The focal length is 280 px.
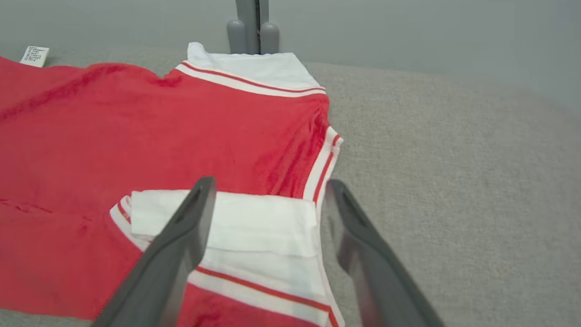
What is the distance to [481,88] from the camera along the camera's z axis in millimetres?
318

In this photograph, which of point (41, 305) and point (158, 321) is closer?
point (158, 321)

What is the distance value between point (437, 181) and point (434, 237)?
0.050 metres

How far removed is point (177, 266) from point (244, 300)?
109mm

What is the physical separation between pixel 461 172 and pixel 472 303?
0.105 meters

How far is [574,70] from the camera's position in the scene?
0.538 meters

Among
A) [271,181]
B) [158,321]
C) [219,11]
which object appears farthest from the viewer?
[219,11]

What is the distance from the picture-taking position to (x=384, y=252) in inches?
2.98

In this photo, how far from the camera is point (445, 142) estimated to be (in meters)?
0.260

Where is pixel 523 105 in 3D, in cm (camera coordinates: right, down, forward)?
(24.3, -6.1, 30.3)

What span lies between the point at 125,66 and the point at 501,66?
64.4 cm

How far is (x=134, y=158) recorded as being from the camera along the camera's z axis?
0.231 meters

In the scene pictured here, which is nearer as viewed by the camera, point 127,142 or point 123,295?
point 123,295

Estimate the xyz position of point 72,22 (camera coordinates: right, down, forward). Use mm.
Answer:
(-499, -325, 608)

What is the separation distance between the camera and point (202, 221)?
3.35 inches

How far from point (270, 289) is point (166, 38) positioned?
2.082ft

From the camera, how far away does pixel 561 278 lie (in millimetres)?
201

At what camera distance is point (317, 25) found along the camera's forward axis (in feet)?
1.807

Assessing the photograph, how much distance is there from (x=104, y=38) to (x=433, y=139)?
2.395 ft

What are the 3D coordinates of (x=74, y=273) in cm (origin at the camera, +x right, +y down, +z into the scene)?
(-13.8, 7.1, 16.7)

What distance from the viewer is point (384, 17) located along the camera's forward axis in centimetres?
52.0

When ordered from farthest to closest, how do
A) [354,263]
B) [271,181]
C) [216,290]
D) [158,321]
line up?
[271,181]
[216,290]
[354,263]
[158,321]

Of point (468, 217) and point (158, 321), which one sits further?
point (468, 217)
